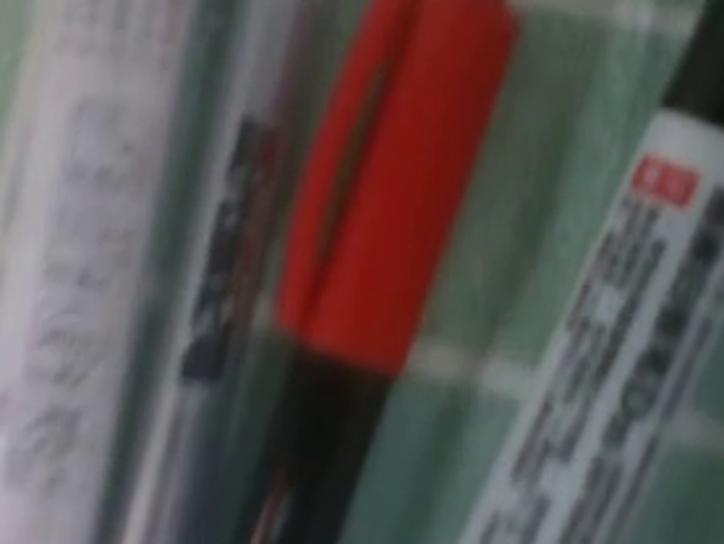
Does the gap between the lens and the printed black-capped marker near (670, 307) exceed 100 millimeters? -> Yes
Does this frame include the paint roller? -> No
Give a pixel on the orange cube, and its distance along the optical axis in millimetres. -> The camera can't see the orange cube from here.
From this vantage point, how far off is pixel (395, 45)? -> 171 millimeters
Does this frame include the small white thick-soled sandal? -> No
